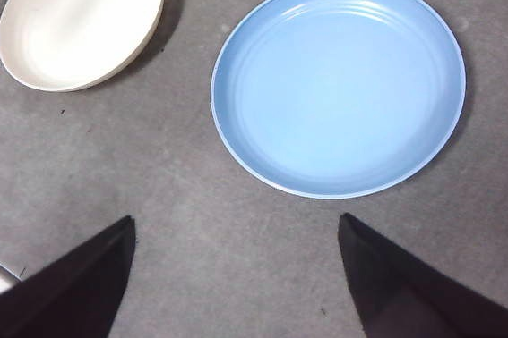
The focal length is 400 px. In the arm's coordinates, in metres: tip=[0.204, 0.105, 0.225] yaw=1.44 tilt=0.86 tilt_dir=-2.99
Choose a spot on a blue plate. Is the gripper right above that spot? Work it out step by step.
Blue plate: at (339, 86)
Going straight down, the gripper lands at: (321, 286)
Gap right in the image ≈ 0.031 m
Gap up in the image ≈ 0.158 m
Image right, in the arm's axes = (cos(yaw), sin(yaw)) = (cos(1.44), sin(1.44)) = (0.130, 0.991)
Image up, in the arm's axes = (-sin(yaw), cos(yaw)) = (-0.991, 0.130)
Move = gap right · image right + gap up · image up = 0.031 · (0.130, 0.991) + 0.158 · (-0.991, 0.130) = (-0.153, 0.051) m
New position = tip + move = (0.204, 0.105) + (-0.153, 0.051) = (0.051, 0.156) m
Length of the move = √((-0.153)² + 0.051²) = 0.161 m
Lined up (within 0.02 m)? 0.161 ≥ 0.02, so no
